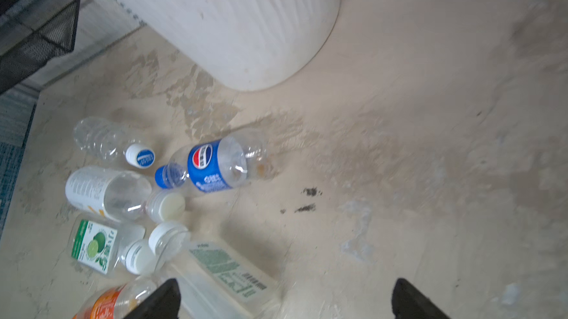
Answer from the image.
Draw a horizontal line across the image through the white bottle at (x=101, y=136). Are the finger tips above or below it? below
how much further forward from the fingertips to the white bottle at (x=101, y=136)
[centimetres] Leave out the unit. 24.3
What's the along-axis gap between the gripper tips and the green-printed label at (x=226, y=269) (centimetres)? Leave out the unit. 9.4
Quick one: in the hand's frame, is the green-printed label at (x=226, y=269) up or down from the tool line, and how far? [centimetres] 9.3 down
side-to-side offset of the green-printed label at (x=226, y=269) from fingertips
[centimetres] 6.3 left
